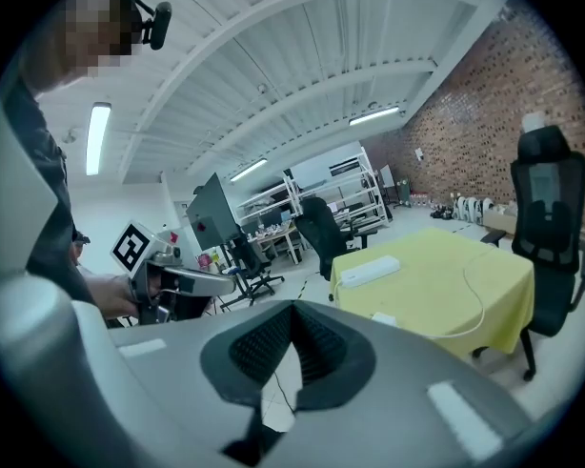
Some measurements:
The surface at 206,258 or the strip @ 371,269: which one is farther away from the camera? The surface at 206,258
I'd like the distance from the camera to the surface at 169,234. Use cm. 193.8 cm
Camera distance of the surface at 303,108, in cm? 216.6 cm
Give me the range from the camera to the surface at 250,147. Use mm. 3044 mm
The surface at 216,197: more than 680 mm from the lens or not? Yes
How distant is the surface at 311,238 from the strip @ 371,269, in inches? 30.3 in
